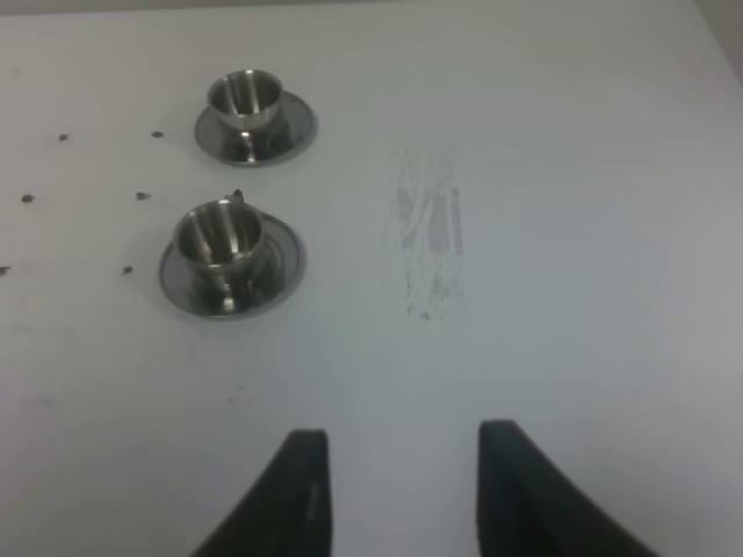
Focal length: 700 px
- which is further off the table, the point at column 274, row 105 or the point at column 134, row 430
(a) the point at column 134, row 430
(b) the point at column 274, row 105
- (b) the point at column 274, row 105
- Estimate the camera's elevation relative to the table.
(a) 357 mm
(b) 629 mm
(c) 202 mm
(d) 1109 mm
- (a) 357 mm
